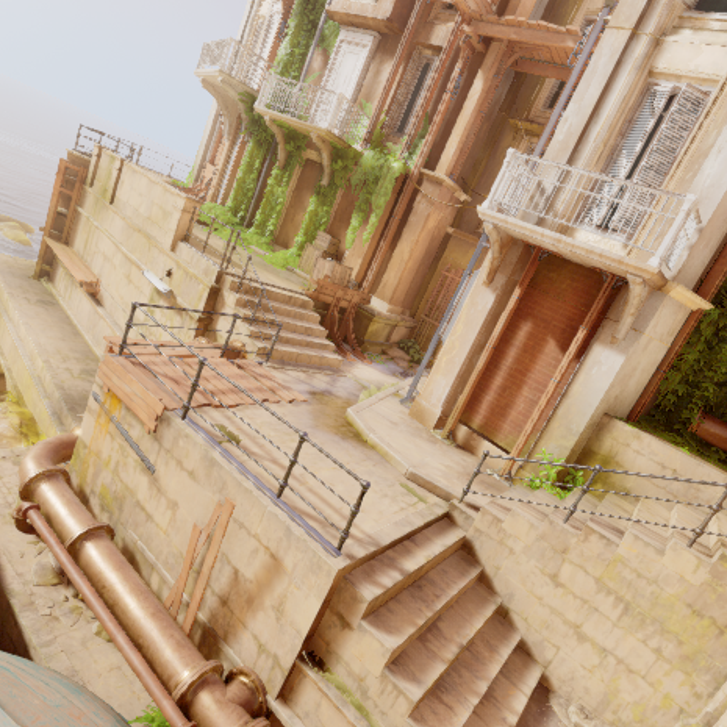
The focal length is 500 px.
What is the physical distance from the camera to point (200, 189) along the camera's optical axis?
2279 cm

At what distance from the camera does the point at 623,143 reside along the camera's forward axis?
964 centimetres

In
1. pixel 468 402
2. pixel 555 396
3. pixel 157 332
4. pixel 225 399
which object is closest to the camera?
pixel 225 399

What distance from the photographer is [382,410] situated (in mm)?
10854

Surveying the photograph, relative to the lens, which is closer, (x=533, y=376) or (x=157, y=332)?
(x=533, y=376)

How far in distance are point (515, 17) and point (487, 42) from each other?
1.70m

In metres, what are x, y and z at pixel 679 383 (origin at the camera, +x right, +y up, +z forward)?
(6.09, -0.41, 9.60)

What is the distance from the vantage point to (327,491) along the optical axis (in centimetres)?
702

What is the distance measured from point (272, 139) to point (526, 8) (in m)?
9.52

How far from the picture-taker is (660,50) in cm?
914

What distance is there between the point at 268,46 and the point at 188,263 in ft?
41.2

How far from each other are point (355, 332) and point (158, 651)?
11.0 metres

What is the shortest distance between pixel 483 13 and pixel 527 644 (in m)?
16.1

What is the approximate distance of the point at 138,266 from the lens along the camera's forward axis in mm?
14808

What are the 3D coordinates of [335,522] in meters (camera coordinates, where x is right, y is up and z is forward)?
(-0.36, -2.06, 6.37)

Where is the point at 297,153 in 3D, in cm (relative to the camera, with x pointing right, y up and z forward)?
(-238, 759, 1846)

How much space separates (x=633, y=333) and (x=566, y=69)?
1007cm

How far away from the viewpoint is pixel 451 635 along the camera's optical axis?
634 cm

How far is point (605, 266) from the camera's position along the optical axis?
8409mm

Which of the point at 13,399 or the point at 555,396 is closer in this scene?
the point at 555,396

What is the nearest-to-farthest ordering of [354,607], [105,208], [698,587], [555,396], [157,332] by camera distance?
[354,607]
[698,587]
[555,396]
[157,332]
[105,208]

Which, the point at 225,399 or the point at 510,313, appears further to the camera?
the point at 510,313

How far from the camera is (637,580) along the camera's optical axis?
6.59 m
